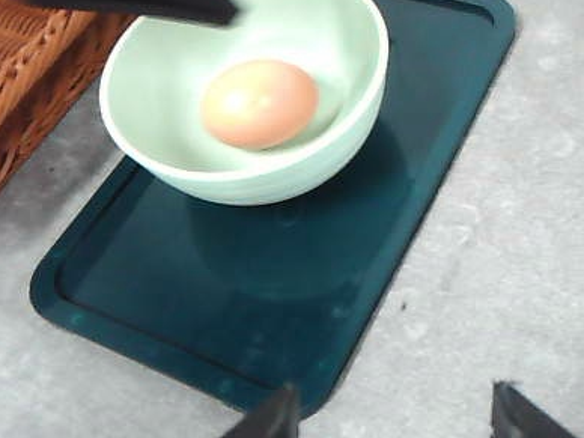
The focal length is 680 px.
(1) will need to grip the egg, how wide is it
Answer in cm. Format: JSON
Solution: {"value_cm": 6.1}
(2) Along the viewing direction, how far away is the egg in cm? Format: JSON
Solution: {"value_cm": 33.0}
